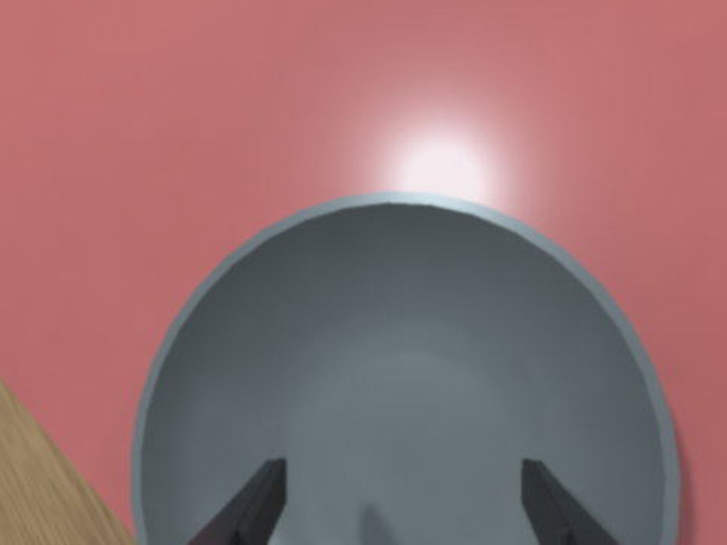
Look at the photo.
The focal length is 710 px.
A string stretched from the bowl at (402, 385) to the point at (170, 194) would measure 10.0 centimeters.
A string stretched from the point at (418, 258) to the point at (467, 509) would measure 6.9 centimeters.
A string stretched from the point at (59, 361) to the point at (287, 61) would measure 12.2 centimeters.
A string stretched from the point at (158, 271) to the point at (597, 454) would measure 14.5 centimeters.
